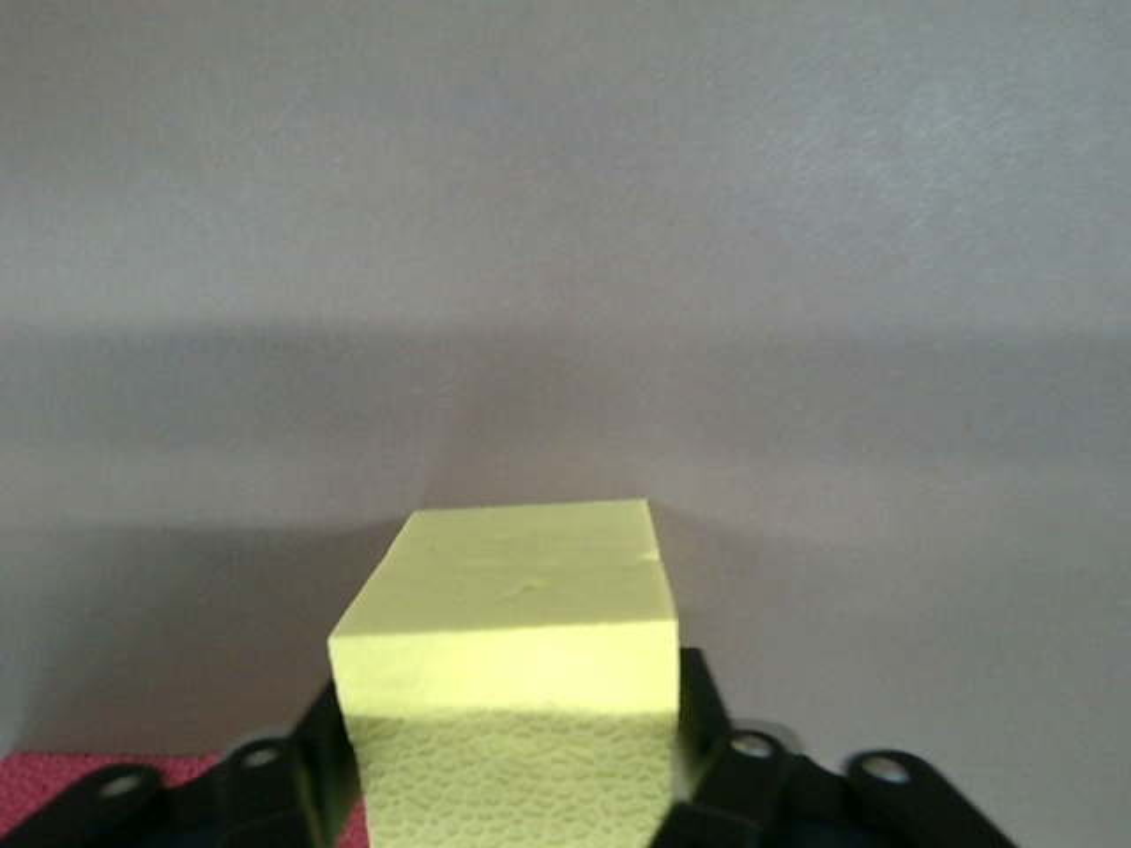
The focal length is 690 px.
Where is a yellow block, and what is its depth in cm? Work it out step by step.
Pixel: (504, 654)
Edges: (334, 674), (677, 674)
Size in pixels = 677 - 334 = 343 px
Physical size ~ 5.9 cm
Distance from the camera = focal length * physical size / size in pixels = 690 * 5.9 / 343 = 11.9 cm
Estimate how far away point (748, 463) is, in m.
0.172
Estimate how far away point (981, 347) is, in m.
0.164
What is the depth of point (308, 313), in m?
0.166
